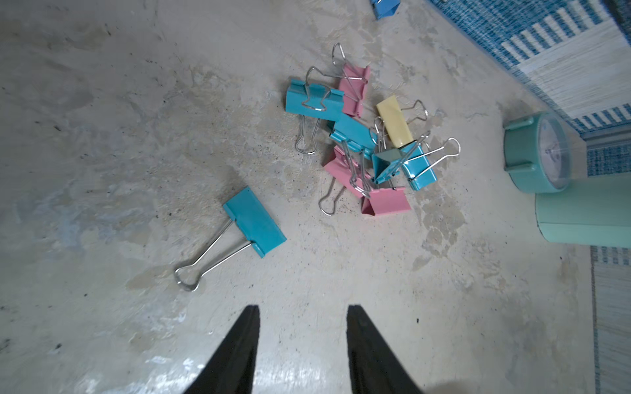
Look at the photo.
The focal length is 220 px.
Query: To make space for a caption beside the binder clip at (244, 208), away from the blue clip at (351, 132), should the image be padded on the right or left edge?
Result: left
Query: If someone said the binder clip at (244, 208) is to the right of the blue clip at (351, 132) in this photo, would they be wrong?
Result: yes
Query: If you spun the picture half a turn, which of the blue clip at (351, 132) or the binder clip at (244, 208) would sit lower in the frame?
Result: the blue clip
